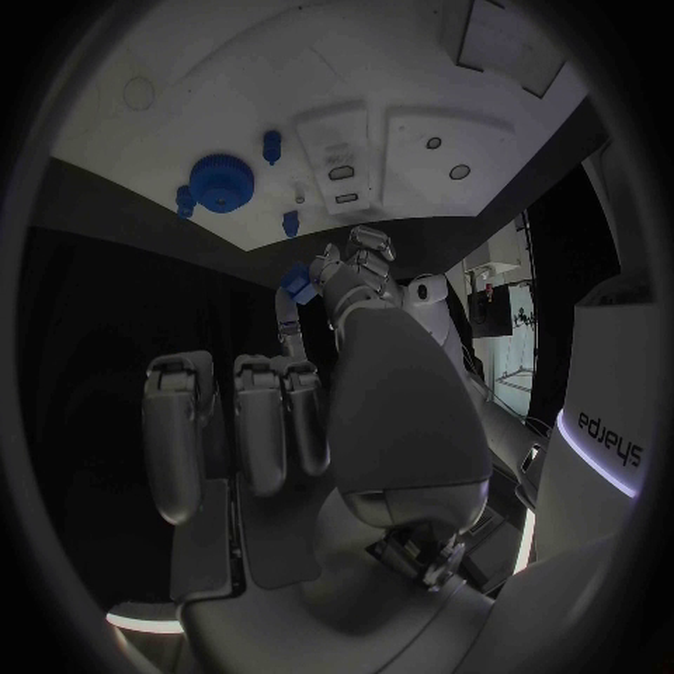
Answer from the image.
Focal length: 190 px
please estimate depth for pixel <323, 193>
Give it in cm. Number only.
18.1

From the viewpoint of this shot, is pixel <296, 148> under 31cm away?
yes

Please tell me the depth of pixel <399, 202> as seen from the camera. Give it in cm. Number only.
20.7

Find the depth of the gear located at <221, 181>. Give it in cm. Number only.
12.8

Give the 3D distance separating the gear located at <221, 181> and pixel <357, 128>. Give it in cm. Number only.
11.9

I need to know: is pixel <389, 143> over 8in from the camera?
no

